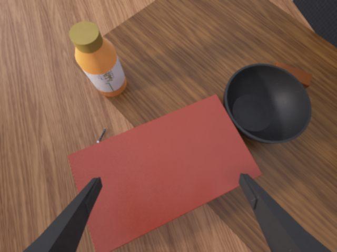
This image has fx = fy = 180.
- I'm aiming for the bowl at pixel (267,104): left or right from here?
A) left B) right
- B
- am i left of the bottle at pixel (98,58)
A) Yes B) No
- B
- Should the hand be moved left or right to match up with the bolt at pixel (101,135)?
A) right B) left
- B
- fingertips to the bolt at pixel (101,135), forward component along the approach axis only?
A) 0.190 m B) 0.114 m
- B
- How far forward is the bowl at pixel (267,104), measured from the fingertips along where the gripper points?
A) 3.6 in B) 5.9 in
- B
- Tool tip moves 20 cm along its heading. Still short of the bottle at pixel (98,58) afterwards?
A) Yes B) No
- B
